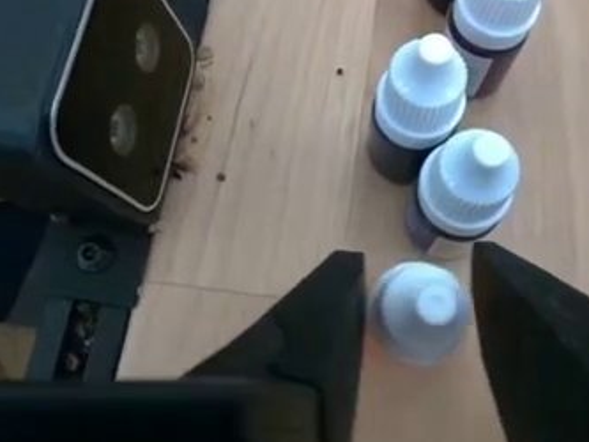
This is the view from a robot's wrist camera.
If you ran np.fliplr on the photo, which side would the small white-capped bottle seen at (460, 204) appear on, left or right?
Left

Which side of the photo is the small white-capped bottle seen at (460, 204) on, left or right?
Right

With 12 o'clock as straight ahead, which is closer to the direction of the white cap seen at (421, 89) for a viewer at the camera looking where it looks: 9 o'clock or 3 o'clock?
3 o'clock

